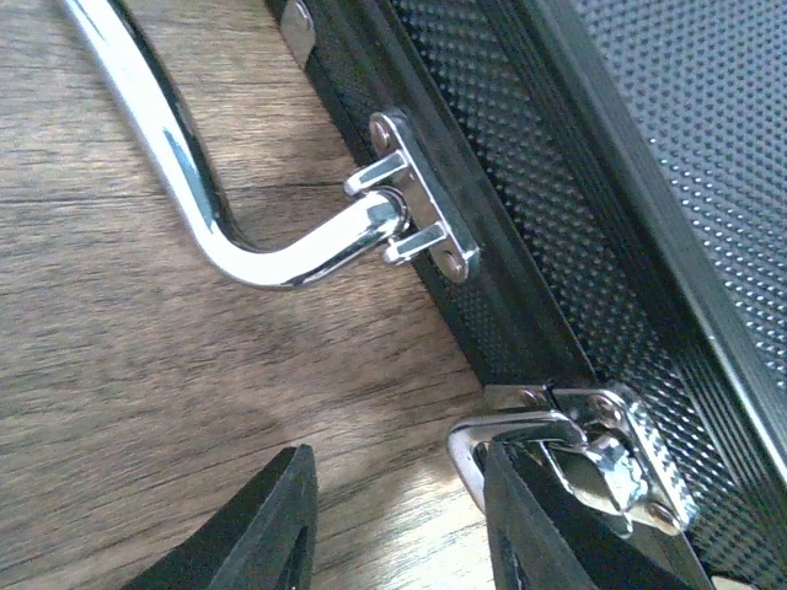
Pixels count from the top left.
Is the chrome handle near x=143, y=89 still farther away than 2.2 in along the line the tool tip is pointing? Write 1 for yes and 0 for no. 0
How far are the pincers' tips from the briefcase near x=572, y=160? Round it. 0.07 m
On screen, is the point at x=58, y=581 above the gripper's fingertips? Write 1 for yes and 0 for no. 0
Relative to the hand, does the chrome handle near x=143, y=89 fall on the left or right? left
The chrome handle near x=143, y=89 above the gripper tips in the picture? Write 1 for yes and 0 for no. 1
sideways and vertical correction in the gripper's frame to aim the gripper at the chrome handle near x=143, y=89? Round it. left: 0.05 m / up: 0.07 m
